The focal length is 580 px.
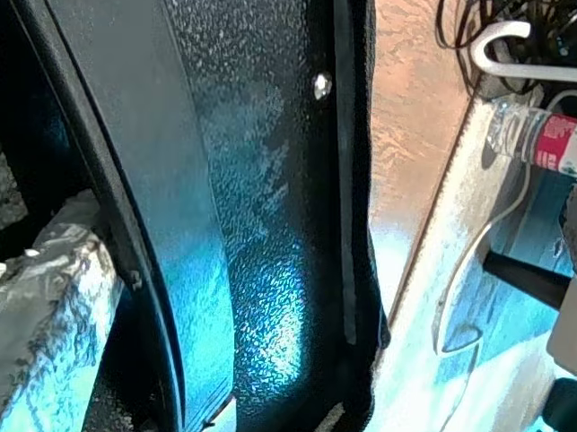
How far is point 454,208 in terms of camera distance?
0.573 m

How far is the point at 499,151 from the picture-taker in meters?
0.591

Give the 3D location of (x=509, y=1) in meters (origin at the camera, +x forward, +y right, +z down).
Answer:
(0.487, 0.187, -0.182)

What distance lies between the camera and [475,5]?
1.485 feet

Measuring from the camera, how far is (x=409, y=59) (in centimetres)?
41.1

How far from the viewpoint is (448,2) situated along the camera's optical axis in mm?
423

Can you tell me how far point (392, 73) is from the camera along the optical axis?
40.0 cm

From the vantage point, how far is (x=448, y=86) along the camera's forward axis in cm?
46.9

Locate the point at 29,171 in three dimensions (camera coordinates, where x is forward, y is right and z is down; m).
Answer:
(0.211, -0.095, -0.016)

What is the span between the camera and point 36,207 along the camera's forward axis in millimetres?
216

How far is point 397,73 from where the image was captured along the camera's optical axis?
1.332 ft

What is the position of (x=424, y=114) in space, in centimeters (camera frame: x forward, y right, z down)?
(45.5, 10.7, -8.0)
